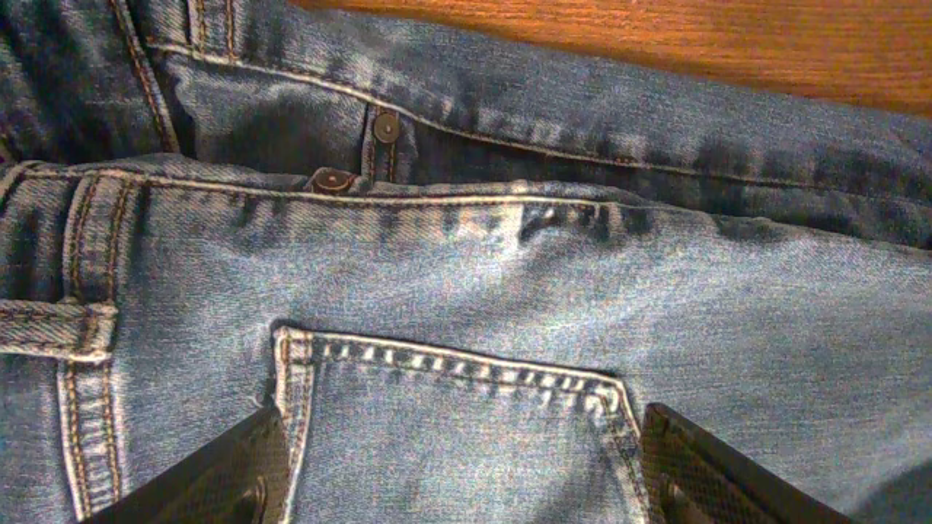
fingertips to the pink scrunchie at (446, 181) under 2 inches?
pink scrunchie not found
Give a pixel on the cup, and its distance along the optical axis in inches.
not in frame
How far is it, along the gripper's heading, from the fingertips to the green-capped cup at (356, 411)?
green-capped cup not visible
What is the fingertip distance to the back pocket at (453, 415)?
3.2 inches
